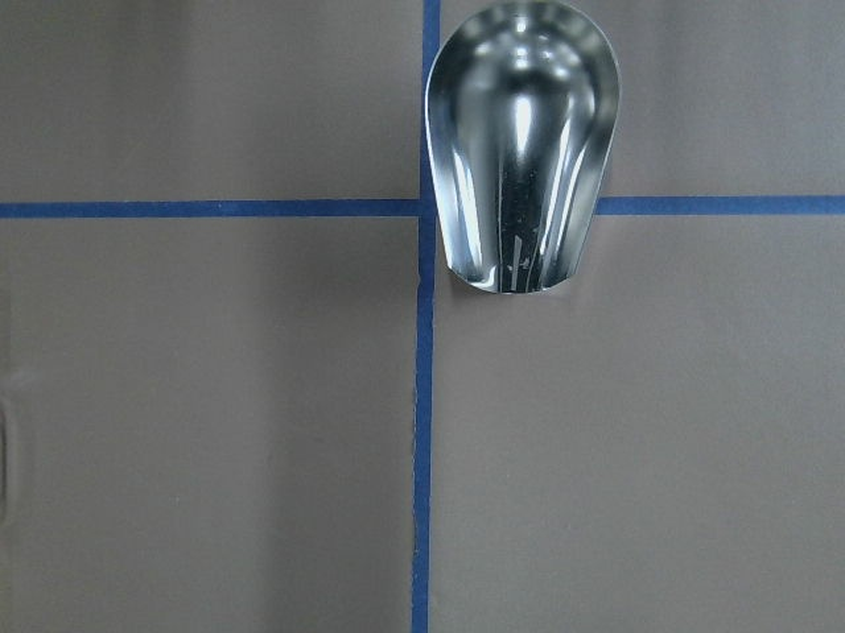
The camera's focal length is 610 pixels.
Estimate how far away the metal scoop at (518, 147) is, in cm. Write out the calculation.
True span ≈ 9.3 cm
Endpoints: (427, 147), (610, 147)
Apparent span = 610 - 427 = 183 px
Distance from the camera = focal length · true span / apparent span = 610 · 9.3 / 183 = 31.0 cm
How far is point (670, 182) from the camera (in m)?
0.335
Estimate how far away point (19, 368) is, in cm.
38.9
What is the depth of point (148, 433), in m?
0.378
